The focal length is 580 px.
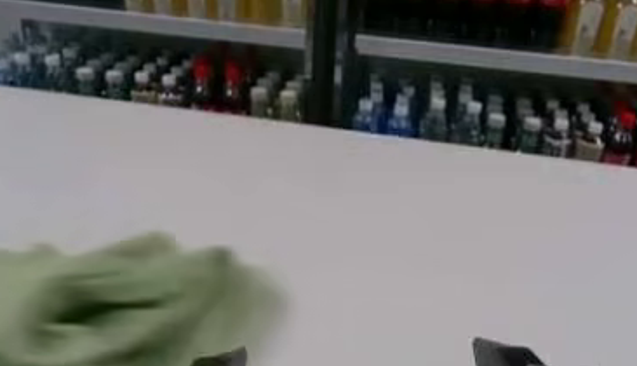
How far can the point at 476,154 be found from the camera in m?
0.58

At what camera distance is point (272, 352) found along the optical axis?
1.072 feet

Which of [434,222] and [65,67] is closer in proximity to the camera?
[434,222]

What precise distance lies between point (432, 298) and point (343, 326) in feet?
0.22

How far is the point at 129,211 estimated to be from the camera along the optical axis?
18.01 inches

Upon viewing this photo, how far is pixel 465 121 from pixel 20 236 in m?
1.08

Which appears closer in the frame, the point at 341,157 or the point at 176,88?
the point at 341,157

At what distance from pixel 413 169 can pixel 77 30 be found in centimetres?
140.8

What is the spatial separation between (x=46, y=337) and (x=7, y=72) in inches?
53.35

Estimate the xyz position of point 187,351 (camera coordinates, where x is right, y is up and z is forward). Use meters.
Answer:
(-0.075, -0.096, 0.326)

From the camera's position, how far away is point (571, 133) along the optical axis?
1.33 metres

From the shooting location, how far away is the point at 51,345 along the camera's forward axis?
317mm

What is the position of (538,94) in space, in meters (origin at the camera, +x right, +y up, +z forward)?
(0.572, 0.226, 1.488)

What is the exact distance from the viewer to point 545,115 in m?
1.39

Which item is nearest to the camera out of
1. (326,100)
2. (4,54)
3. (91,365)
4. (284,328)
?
(91,365)

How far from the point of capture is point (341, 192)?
0.50 metres

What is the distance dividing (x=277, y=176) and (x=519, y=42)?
0.93 m

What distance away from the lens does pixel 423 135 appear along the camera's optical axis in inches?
53.32

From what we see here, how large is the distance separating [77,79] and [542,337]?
139.4cm

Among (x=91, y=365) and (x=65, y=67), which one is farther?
(x=65, y=67)

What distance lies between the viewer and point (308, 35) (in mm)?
1231

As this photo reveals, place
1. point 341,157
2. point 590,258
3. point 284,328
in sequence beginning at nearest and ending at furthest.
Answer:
point 284,328, point 590,258, point 341,157

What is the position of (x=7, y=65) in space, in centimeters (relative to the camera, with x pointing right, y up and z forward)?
(-76.0, 28.4, 148.0)
